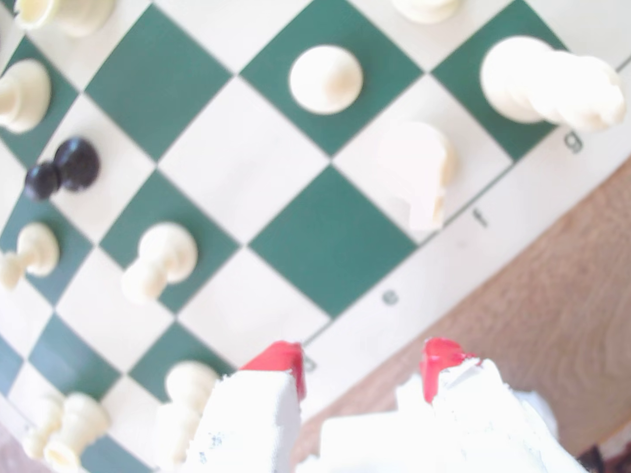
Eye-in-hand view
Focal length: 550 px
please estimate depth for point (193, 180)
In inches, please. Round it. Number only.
6
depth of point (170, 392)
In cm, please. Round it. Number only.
18
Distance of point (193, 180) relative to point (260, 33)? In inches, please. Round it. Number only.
2
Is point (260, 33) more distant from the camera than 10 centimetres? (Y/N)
Y
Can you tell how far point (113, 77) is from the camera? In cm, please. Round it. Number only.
15
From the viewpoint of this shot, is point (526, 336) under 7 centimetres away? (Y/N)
N
